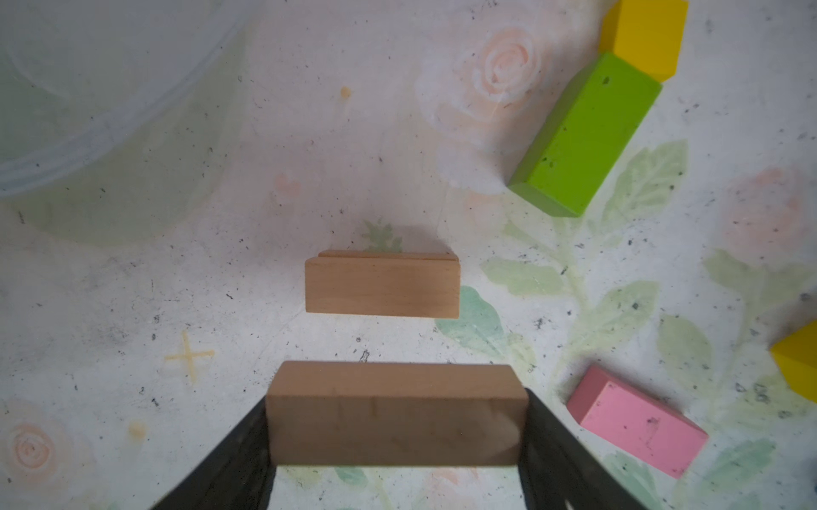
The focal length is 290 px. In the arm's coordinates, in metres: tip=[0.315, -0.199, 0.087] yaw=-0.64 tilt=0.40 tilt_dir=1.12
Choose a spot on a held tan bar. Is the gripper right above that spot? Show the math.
Held tan bar: pixel (396, 415)
Spot straight below the gripper: (395, 411)
Error right in the picture ~ 0.001 m
Error up in the picture ~ 0.007 m
Picture right, in the arm's axes = (cos(yaw), sin(yaw)) = (cos(-0.64), sin(-0.64)) = (0.802, -0.597)
Picture up, in the arm's axes = (-sin(yaw), cos(yaw)) = (0.597, 0.802)
Move = error right * picture right + error up * picture up = 0.001 * (0.802, -0.597) + 0.007 * (0.597, 0.802) = (0.005, 0.005) m
New position = tip + move = (0.315, -0.199) + (0.005, 0.005) = (0.320, -0.194) m
Length of the move = sqrt(0.005**2 + 0.005**2) = 0.007 m
Lined up (within 0.02 m)? 0.007 < 0.02, so yes
